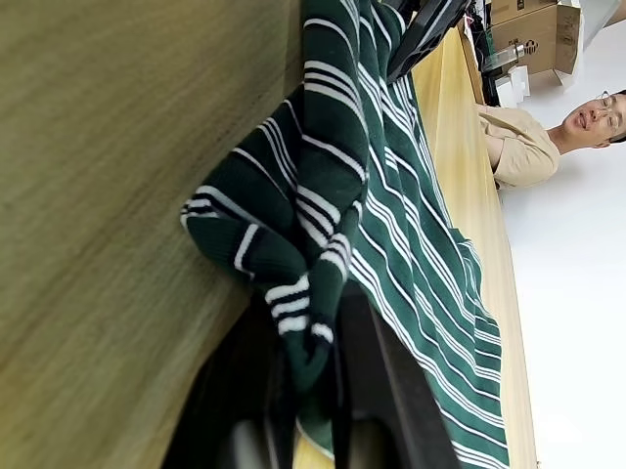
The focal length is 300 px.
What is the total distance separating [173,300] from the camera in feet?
0.240

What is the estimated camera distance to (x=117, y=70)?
7.1 centimetres

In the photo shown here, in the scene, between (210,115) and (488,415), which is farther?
(488,415)

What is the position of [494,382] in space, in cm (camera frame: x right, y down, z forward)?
(16.7, 12.1, 27.4)

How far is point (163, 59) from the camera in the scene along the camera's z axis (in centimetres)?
8.1

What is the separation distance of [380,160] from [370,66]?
0.180 feet

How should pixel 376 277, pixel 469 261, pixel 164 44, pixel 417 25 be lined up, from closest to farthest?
pixel 164 44 < pixel 376 277 < pixel 417 25 < pixel 469 261

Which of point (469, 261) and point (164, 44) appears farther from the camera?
point (469, 261)

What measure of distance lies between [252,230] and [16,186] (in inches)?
1.82

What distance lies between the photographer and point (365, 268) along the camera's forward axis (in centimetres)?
13.9

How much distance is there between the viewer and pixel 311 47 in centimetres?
11.6

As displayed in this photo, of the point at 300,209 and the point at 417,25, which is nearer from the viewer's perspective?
the point at 300,209

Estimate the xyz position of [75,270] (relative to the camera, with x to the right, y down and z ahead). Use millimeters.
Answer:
(-47, 4, 59)

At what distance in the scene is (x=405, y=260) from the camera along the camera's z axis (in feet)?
0.579

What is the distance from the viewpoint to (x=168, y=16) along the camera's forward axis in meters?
0.084

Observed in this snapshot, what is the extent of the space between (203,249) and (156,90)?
4.4 cm

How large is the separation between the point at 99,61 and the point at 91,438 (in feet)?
0.267

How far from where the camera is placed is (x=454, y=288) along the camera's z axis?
254 millimetres

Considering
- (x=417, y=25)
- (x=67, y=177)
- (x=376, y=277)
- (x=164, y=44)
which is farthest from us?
(x=417, y=25)

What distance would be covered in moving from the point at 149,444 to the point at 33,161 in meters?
0.062

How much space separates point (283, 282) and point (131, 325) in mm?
35

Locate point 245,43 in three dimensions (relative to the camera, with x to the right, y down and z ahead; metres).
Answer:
(-0.024, -0.074, 0.106)

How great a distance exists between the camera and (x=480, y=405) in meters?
0.248
